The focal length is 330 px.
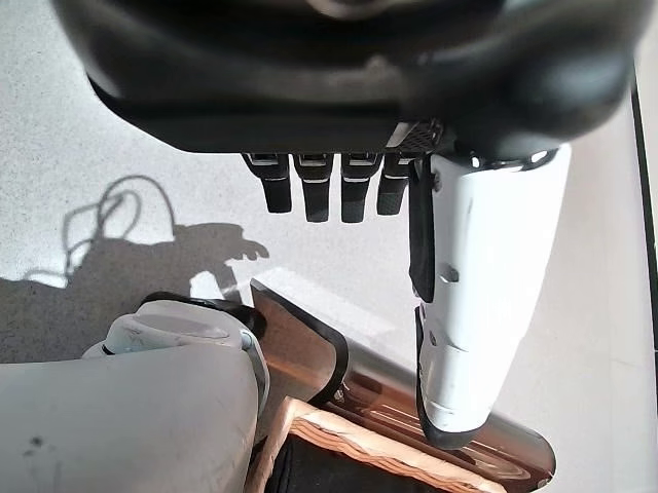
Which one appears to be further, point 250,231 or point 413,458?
point 250,231

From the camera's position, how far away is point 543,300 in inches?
41.79

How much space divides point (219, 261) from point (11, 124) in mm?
313

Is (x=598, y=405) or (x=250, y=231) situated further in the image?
(x=598, y=405)

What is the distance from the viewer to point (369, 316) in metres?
0.67

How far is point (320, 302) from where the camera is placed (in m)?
0.62

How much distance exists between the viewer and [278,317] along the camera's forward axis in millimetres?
568

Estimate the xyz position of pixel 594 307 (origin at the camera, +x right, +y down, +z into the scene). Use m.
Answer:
(0.941, 0.247, 1.210)

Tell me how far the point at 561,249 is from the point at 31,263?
1.40 meters

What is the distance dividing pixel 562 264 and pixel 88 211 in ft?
4.38

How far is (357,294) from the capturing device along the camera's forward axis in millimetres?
664

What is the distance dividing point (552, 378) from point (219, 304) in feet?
3.38

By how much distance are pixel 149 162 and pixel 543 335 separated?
3.742 ft

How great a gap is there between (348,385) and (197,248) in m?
0.39

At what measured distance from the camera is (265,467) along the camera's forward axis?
18.8 centimetres

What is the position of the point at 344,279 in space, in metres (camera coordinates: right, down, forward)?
(0.014, 0.078, 0.652)

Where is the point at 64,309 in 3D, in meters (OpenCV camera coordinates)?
(-0.349, 0.089, 0.422)

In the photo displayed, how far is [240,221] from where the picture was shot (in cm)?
55.5

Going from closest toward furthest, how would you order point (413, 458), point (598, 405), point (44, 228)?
1. point (413, 458)
2. point (44, 228)
3. point (598, 405)

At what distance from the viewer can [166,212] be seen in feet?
1.64

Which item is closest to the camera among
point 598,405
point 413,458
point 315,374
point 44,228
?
point 413,458

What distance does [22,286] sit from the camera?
405 millimetres

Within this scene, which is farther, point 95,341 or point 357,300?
point 357,300
